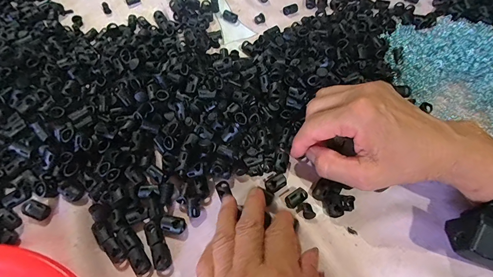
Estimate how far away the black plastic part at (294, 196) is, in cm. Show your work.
Opposite edges: (286, 205), (305, 190)
True size ~ 2.3 cm
Size in the image = sqrt((305 - 286)**2 + (205 - 190)**2) = 24 px
Focal length ~ 290 px
Depth = focal length * true size / size in the image = 290 * 2.3 / 24 = 27.8 cm
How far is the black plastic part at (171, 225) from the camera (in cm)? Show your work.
Opposite edges: (160, 225), (186, 225)
True size ~ 2.3 cm
Size in the image = 186 - 160 = 26 px
Depth = focal length * true size / size in the image = 290 * 2.3 / 26 = 25.7 cm
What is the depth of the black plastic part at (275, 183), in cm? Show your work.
Opposite edges: (265, 189), (284, 176)
True size ~ 2.2 cm
Size in the image = sqrt((284 - 265)**2 + (189 - 176)**2) = 23 px
Depth = focal length * true size / size in the image = 290 * 2.2 / 23 = 27.7 cm
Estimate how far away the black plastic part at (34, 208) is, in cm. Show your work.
Opposite edges: (22, 204), (49, 216)
True size ~ 2.6 cm
Size in the image = sqrt((49 - 22)**2 + (216 - 204)**2) = 30 px
Depth = focal length * true size / size in the image = 290 * 2.6 / 30 = 25.1 cm
